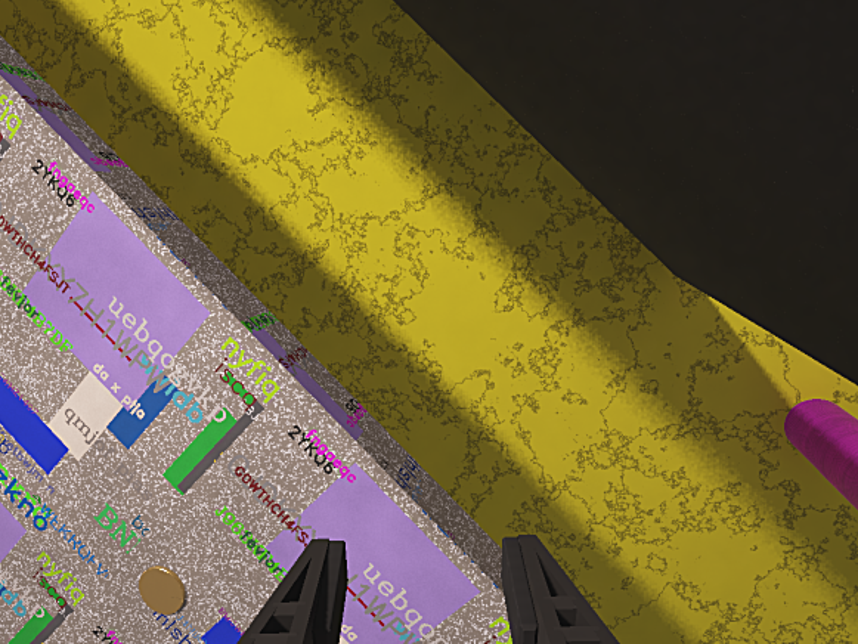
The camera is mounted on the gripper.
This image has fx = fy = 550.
> Tell me the horizontal and vertical moves to align the end effector with the coin at [161, 590]. A rough figure will do.
0.13m to the left, then 0.16m down.
> Compute the distance along the gripper's forward axis from the finger tips to the coin at [161, 590]. A rough figure will do.
~0.14m.
> to point at the point at [87, 148] how must the gripper move in left right and up down
A rough figure will do.
0.16m to the left, then 0.04m up.
